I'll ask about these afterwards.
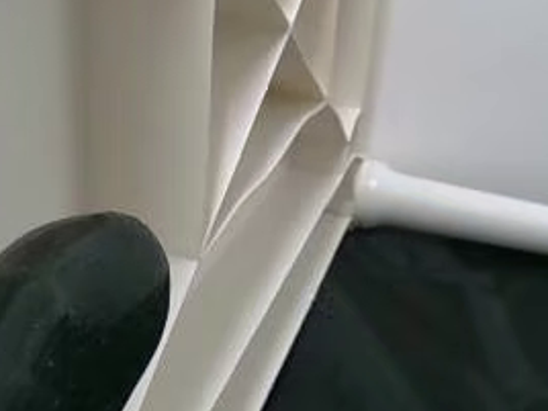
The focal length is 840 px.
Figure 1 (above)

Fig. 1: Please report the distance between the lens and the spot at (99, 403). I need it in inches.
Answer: 3.2 inches.
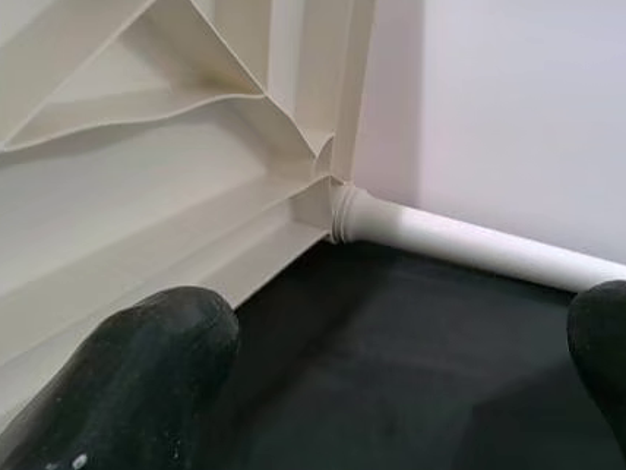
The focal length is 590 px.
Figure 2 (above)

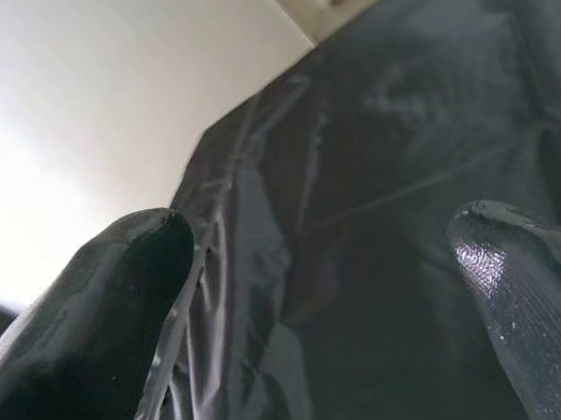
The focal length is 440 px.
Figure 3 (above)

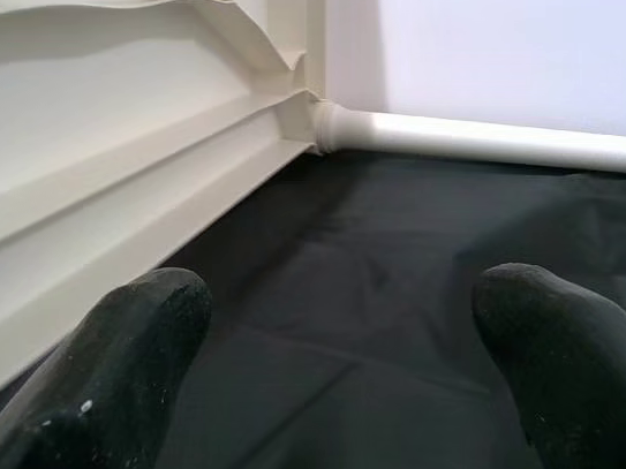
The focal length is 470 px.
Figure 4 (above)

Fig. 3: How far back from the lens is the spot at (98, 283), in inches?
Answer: 2.6 inches.
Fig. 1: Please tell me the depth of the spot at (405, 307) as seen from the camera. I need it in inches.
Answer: 20.8 inches.
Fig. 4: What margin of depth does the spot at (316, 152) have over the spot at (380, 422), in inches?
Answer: 11.2 inches.
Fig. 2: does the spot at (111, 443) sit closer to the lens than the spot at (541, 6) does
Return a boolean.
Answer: True
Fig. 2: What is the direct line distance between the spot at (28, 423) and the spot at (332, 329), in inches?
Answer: 14.2 inches.
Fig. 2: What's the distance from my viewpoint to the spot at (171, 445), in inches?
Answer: 3.0 inches.
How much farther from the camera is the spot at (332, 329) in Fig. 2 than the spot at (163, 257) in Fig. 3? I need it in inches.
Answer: 13.3 inches.
